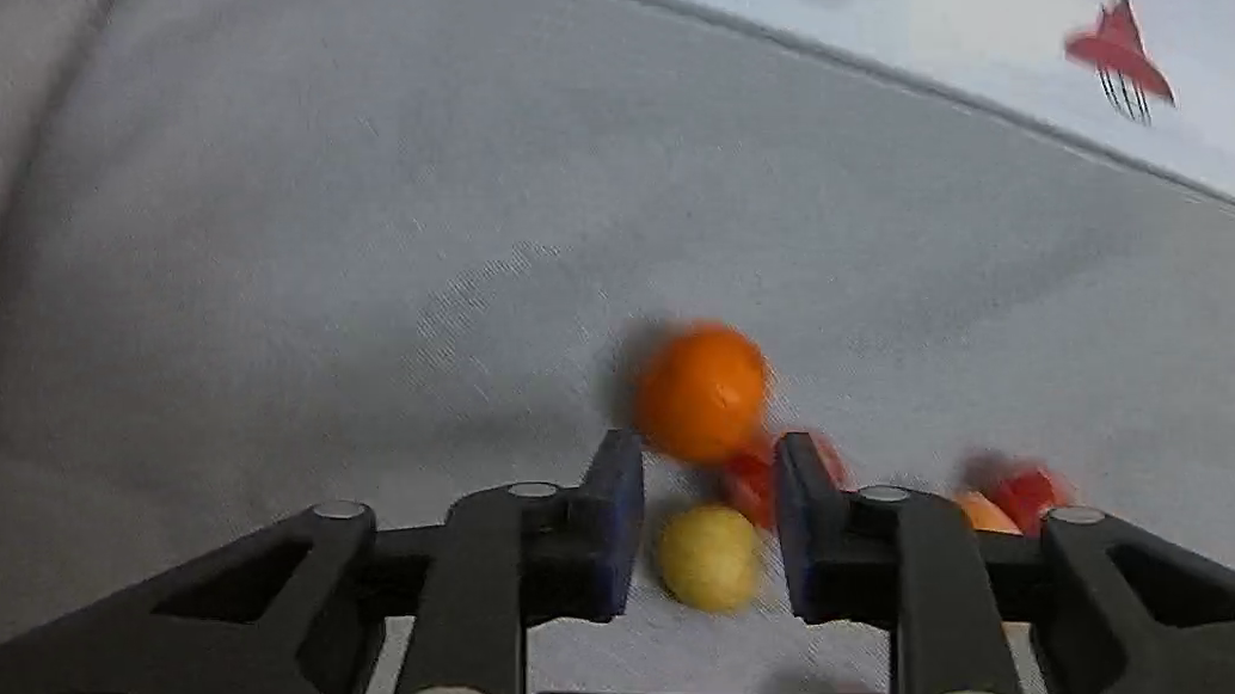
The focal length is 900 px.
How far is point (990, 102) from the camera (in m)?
0.376
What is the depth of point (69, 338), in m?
0.183
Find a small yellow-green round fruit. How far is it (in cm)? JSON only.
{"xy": [705, 552], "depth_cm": 21.2}
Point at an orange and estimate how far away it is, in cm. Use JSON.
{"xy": [705, 385], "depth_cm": 22.1}
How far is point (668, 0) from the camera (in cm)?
32.8
